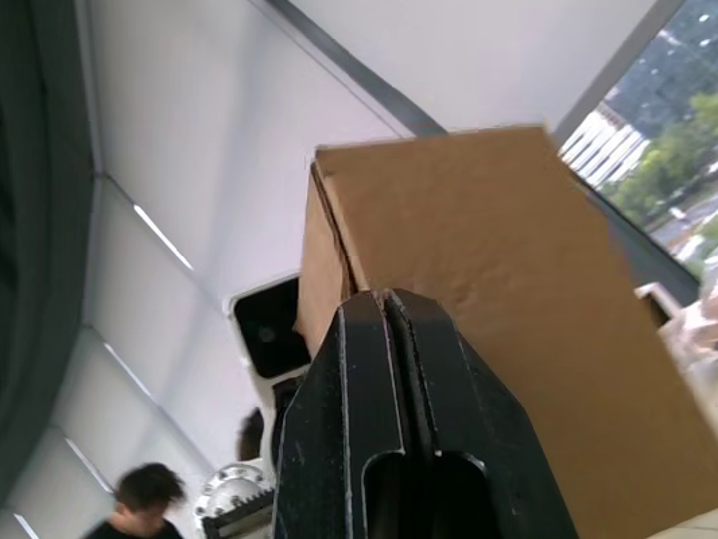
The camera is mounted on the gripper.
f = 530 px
The camera sees the point at 492,403 at a depth of 2.6 inches.
The point at 620,330 and the point at 379,338 differ in depth, and the closer of them is the point at 379,338.
Taking depth into account, the point at 620,330 and the point at 445,353 are 2.5 inches apart.
The 3D distance between the point at 492,403 and the point at 337,290 comes to 2.3 inches.
In camera coordinates, the point at 387,233 has a depth of 4.5 inches.
